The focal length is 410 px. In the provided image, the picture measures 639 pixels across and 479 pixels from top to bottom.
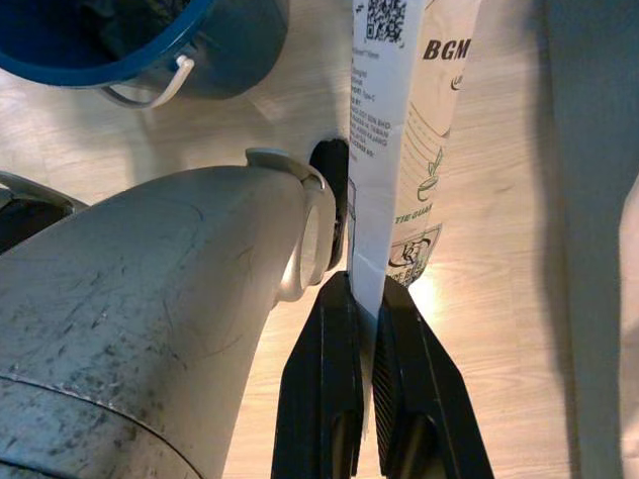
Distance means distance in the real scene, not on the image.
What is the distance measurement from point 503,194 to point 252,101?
388 mm

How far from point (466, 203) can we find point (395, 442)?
0.574m

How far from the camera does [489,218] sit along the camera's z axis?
59.9 centimetres

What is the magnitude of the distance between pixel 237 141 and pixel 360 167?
1.833 ft

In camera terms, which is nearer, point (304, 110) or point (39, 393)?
point (39, 393)

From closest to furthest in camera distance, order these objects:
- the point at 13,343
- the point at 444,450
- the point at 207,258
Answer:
1. the point at 444,450
2. the point at 13,343
3. the point at 207,258

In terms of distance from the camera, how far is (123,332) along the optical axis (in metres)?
0.091

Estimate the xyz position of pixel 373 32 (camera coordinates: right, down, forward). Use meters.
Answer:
(0.009, -0.034, 0.066)

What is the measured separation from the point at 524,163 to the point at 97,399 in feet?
2.000

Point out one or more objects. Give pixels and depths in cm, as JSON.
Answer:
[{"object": "flat white printed paper packet", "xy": [400, 128], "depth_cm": 7.0}]

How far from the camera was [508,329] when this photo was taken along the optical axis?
24.36 inches

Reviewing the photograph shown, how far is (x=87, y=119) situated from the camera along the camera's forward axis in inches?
24.64

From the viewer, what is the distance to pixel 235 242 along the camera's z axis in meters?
0.140

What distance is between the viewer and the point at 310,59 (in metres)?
0.575

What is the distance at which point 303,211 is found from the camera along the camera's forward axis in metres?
0.311

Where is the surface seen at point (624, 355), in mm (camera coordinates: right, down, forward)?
(395, 150, 529)

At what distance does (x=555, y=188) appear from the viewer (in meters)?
0.567

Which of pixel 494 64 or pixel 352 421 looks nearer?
pixel 352 421
